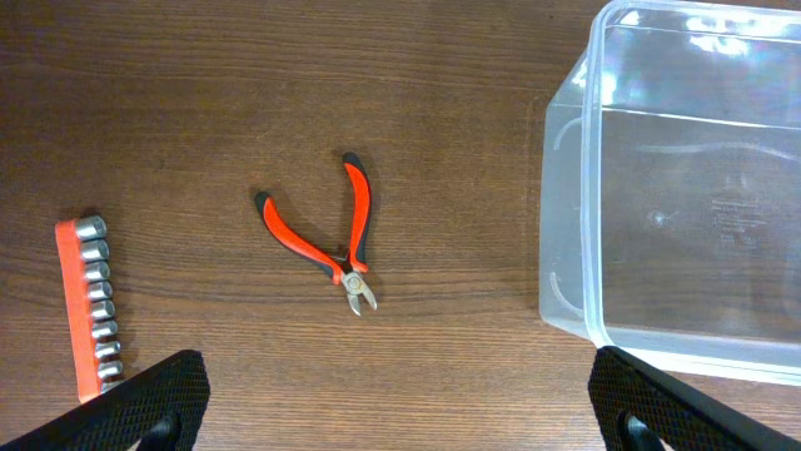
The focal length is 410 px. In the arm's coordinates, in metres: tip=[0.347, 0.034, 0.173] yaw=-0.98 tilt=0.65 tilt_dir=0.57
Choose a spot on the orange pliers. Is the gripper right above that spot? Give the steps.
Orange pliers: pixel (343, 273)
Spot straight below the gripper: (396, 328)
Gap right in the image ≈ -0.036 m
Gap up in the image ≈ 0.036 m
Image right, in the arm's axes = (cos(yaw), sin(yaw)) = (cos(-0.98), sin(-0.98)) = (0.557, -0.830)
Image up, in the arm's axes = (-sin(yaw), cos(yaw)) = (0.830, 0.557)
Move = gap right × image right + gap up × image up = -0.036 × (0.557, -0.830) + 0.036 × (0.830, 0.557) = (0.010, 0.050) m
Target = tip + move = (0.347, 0.034) + (0.010, 0.050) = (0.357, 0.084) m
Distance to move = √(0.010² + 0.050²) = 0.051 m
Lined up (within 0.02 m)? 0.051 ≥ 0.02, so no
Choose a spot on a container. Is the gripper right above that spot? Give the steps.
Container: pixel (671, 211)
Spot straight below the gripper: (396, 328)
Gap right in the image ≈ 0.199 m
Gap up in the image ≈ 0.085 m
Image right, in the arm's axes = (cos(yaw), sin(yaw)) = (cos(-0.98), sin(-0.98)) = (0.557, -0.830)
Image up, in the arm's axes = (-sin(yaw), cos(yaw)) = (0.830, 0.557)
Move = gap right × image right + gap up × image up = 0.199 × (0.557, -0.830) + 0.085 × (0.830, 0.557) = (0.181, -0.118) m
Target = tip + move = (0.347, 0.034) + (0.181, -0.118) = (0.528, -0.084) m
Distance to move = √(0.181² + (-0.118)²) = 0.216 m
Lined up (within 0.02 m)? 0.216 ≥ 0.02, so no
